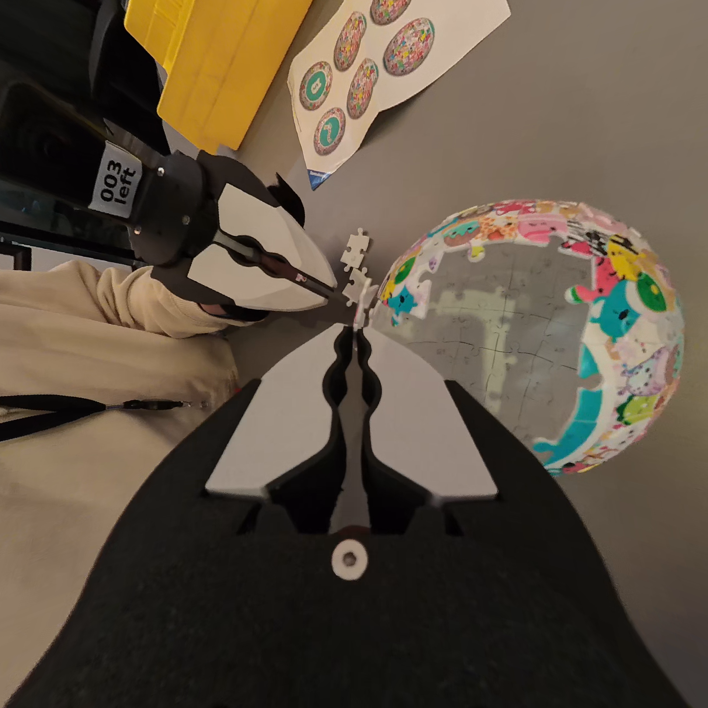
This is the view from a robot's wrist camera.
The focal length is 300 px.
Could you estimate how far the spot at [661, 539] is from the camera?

16.3 cm

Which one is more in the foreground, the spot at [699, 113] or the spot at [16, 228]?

The spot at [699, 113]

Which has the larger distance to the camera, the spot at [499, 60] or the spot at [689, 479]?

The spot at [499, 60]

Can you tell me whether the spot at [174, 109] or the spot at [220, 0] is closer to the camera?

The spot at [220, 0]

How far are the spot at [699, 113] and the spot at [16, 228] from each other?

191.7 cm

